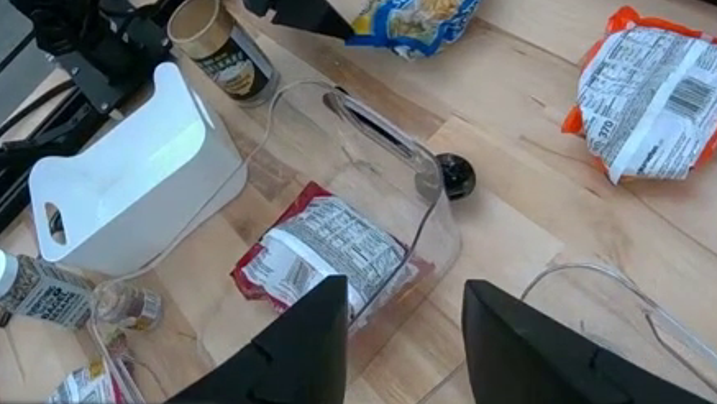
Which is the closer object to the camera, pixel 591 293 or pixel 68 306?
pixel 591 293

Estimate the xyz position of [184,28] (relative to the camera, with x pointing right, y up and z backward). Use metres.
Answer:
(-0.166, 0.165, -0.507)

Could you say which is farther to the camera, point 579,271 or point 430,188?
point 430,188

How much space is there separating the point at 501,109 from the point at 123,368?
16.24 inches

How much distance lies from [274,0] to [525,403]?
469mm

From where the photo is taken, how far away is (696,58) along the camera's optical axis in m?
0.374

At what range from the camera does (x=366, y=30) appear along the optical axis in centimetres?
50.5

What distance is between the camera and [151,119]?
0.566m

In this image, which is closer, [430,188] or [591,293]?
[591,293]

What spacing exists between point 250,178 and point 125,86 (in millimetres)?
243

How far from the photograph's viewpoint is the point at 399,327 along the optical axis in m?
0.412

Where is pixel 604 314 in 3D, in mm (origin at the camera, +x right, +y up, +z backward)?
(168, -77, -360)

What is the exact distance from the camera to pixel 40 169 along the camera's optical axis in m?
0.549

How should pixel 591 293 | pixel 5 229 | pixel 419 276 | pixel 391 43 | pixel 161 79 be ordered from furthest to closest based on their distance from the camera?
pixel 5 229 > pixel 161 79 > pixel 391 43 > pixel 419 276 > pixel 591 293

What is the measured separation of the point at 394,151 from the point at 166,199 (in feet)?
0.696

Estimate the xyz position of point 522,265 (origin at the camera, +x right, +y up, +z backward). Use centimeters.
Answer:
(12.3, -4.7, -39.6)

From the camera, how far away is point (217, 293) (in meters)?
0.493

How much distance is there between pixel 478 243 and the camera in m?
0.416

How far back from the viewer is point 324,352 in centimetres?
7.2

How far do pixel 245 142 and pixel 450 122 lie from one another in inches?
8.65

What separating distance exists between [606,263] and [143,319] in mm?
395

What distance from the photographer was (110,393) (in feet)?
1.449

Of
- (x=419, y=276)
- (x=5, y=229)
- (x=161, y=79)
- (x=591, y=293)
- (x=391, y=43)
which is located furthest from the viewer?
(x=5, y=229)
